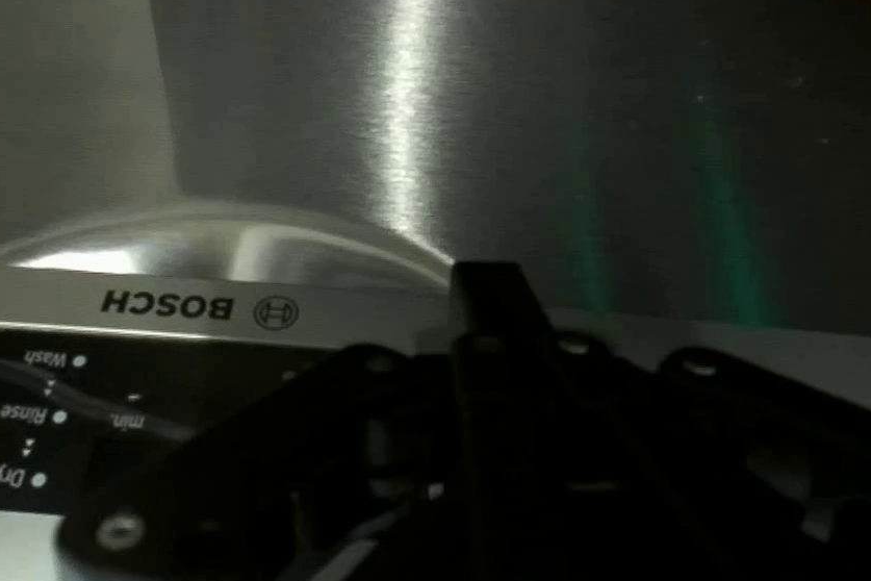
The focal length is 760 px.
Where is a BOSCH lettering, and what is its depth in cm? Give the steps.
Pixel: (133, 301)
Edges: (103, 300), (232, 309)
Size in pixels = sqrt((232 - 103)**2 + (309 - 300)**2) = 129 px
Actual size ~ 3.3 cm
Distance = focal length * actual size / size in pixels = 760 * 3.3 / 129 = 19.4 cm
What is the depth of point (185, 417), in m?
0.18
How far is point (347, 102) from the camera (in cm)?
30.7
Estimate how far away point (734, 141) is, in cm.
29.3
